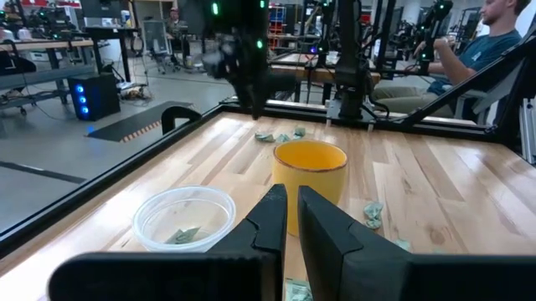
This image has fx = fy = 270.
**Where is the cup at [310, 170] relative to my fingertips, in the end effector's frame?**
right 31 mm, then down 58 mm, then forward 161 mm

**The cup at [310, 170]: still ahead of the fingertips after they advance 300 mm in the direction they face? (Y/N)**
N

